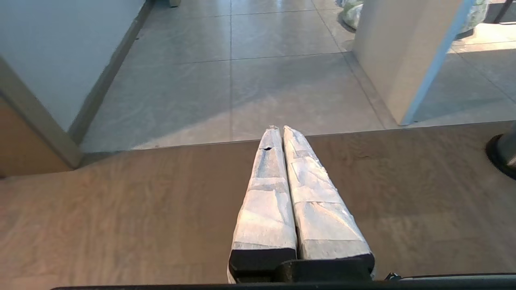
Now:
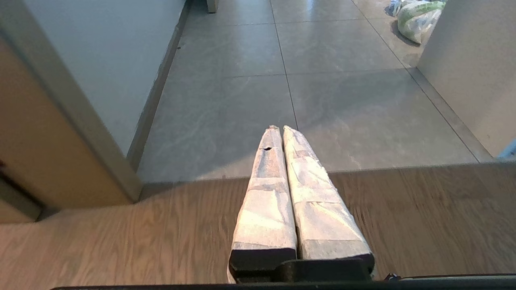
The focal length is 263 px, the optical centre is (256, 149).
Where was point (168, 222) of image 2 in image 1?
[101, 183]
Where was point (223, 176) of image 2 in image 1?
[156, 146]
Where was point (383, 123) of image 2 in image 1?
[309, 99]
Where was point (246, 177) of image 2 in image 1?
[176, 146]
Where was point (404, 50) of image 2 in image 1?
[344, 36]
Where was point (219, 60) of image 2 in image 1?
[172, 48]
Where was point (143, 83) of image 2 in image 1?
[91, 68]
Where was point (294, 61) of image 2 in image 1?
[241, 48]
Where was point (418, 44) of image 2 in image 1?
[355, 31]
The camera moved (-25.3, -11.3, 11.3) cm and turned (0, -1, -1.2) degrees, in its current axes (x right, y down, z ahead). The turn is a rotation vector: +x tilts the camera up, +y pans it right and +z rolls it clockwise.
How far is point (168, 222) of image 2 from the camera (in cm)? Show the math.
Match in image 1: (101, 183)
Lens distortion: small
Without the rotation = (101, 183) rotated by (0, 1, 1.2) degrees = (106, 179)
Disparity in x = 106 - 168 = -62 px
Pixels from centre = 106 - 256 = -150 px
Depth = (focal length * move right - pixels from centre * move ahead) / disparity = (263 * (-25.3) - (-150) * 11.3) / (-62) = (-6653.9 - (-1695)) / (-62) = -4958.9 / (-62) = 80.0 cm
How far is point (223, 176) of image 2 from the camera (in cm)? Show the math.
Match in image 1: (156, 146)
Lens distortion: small
Without the rotation = (156, 146) rotated by (0, 1, 1.2) degrees = (161, 144)
Disparity in x = 161 - 223 = -62 px
Pixels from centre = 161 - 256 = -95 px
Depth = (focal length * move right - pixels from centre * move ahead) / disparity = (263 * (-25.3) - (-95) * 11.3) / (-62) = (-6653.9 - (-1073.5)) / (-62) = -5580.4 / (-62) = 90.0 cm
